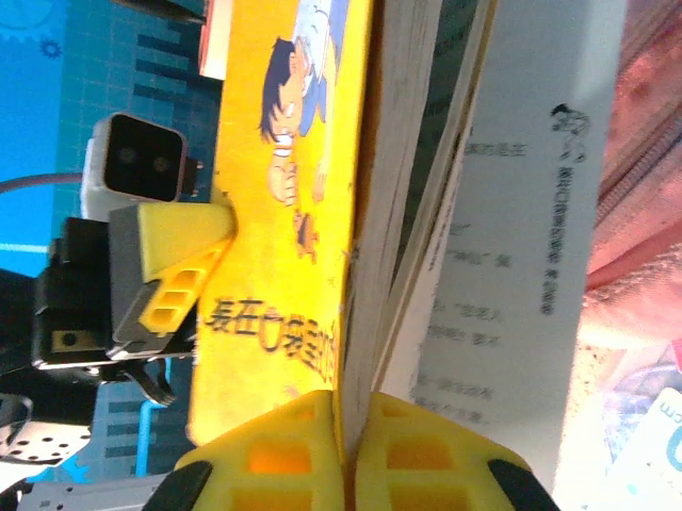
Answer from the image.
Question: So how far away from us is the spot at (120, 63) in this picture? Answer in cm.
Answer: 71.5

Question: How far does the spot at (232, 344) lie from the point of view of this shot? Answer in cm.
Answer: 16.6

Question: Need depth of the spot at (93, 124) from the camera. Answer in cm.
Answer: 71.0

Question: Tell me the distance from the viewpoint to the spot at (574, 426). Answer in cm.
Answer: 24.4

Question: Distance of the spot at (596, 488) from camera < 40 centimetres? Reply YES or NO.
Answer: YES

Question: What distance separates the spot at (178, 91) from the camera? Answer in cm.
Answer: 75.4

